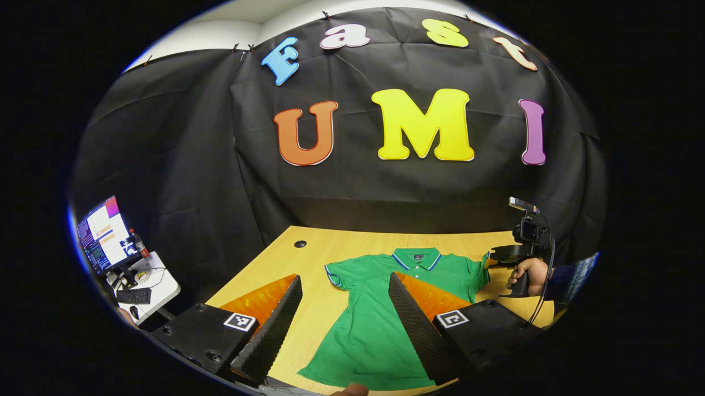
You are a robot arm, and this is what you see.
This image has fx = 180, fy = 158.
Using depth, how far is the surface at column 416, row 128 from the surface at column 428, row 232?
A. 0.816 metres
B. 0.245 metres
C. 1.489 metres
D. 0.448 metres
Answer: D
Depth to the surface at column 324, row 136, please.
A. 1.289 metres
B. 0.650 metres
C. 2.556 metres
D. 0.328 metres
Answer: B
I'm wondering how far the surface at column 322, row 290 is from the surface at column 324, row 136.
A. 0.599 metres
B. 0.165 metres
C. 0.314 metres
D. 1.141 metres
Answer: A
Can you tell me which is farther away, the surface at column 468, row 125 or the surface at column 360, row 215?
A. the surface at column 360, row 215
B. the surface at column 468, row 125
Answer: A
